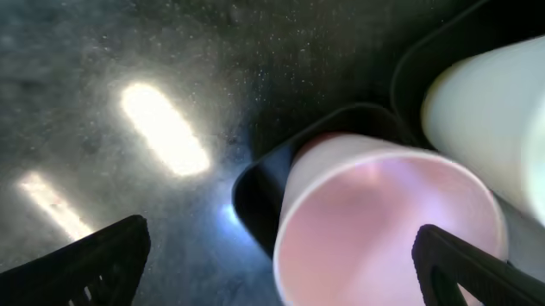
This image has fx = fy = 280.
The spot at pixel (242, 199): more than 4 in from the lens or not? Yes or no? Yes.
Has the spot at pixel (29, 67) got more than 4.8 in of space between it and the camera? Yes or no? Yes.
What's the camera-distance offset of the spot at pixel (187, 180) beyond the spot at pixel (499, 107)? 2.9 in.
